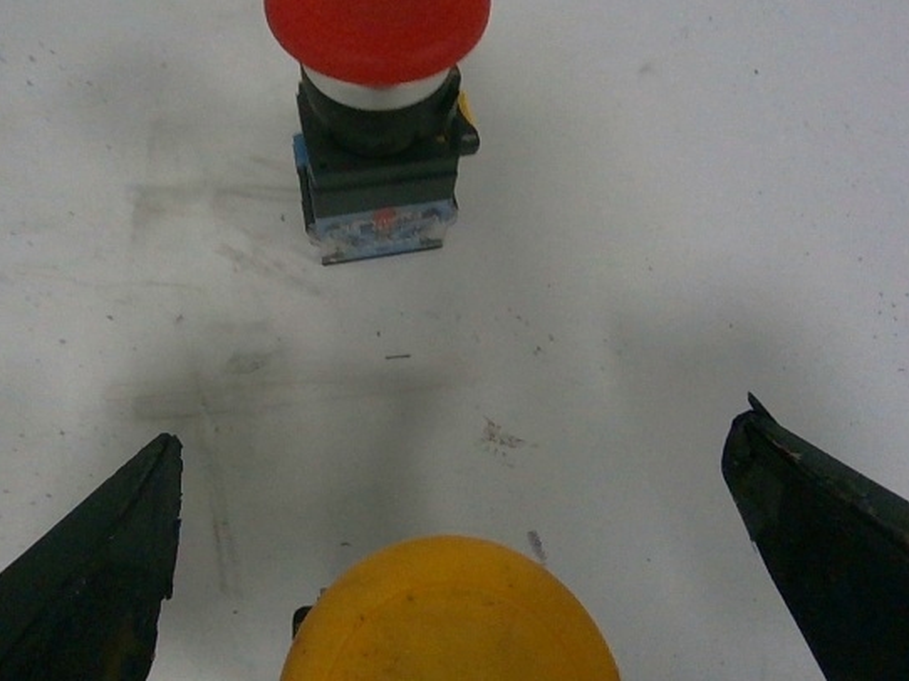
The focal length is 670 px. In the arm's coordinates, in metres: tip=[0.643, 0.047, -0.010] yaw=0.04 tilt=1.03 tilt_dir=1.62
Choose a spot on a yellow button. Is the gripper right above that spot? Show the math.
Yellow button: pixel (450, 618)
Spot straight below the gripper: (410, 505)
Gap right in the picture ≈ 0.001 m
Gap up in the picture ≈ -0.026 m
Picture right, in the arm's axes = (cos(yaw), sin(yaw)) = (cos(0.04), sin(0.04)) = (0.999, 0.040)
Picture up, in the arm's axes = (-sin(yaw), cos(yaw)) = (-0.040, 0.999)
Move = gap right · picture right + gap up · picture up = 0.001 · (0.999, 0.040) + (-0.026) · (-0.040, 0.999) = (0.002, -0.026) m
New position = tip + move = (0.643, 0.047) + (0.002, -0.026) = (0.645, 0.021) m
Distance to move = √(0.002² + (-0.026)²) = 0.026 m
Lined up (within 0.02 m)? 0.026 ≥ 0.02, so no
